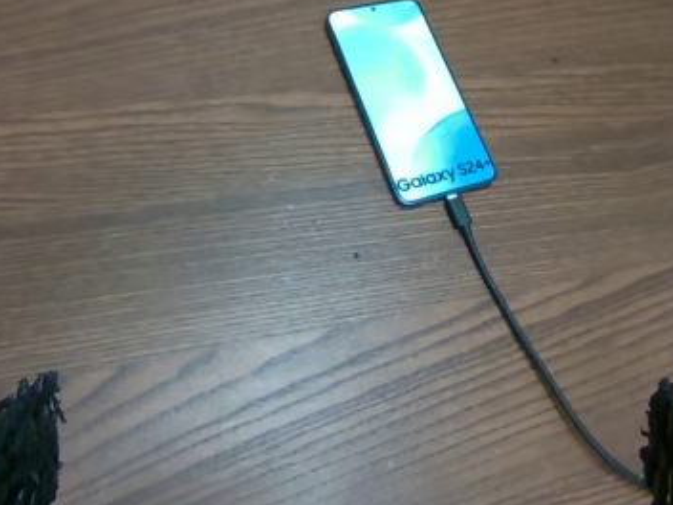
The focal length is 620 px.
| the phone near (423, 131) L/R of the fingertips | right |
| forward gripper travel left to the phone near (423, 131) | 13.3in |
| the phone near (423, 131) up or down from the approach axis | down |
